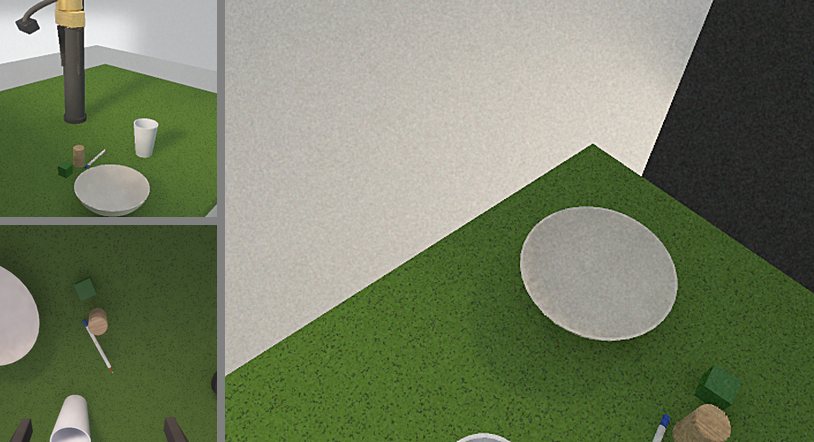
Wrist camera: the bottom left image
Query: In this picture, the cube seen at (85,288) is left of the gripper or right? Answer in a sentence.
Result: From the hand's current position, the cube seen at (85,288) is to the left.
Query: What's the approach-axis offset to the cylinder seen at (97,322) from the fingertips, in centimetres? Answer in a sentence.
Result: Along the gripper's pointing direction, the cylinder seen at (97,322) lies ahead of the fingertips by 24.0 cm.
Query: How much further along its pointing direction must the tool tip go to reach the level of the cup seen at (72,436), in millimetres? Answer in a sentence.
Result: The approach-axis offset between the TCP and the cup seen at (72,436) is 237 mm.
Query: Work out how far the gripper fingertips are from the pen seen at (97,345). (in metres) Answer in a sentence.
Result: The Euclidean distance from the gripper fingertips to the pen seen at (97,345) is 0.303 m.
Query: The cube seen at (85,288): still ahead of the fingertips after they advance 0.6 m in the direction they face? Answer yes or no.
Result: no
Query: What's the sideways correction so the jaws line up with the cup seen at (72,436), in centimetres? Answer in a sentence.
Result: For the fingers to line up with the cup seen at (72,436), the hand should shift 5.1 cm to the left.
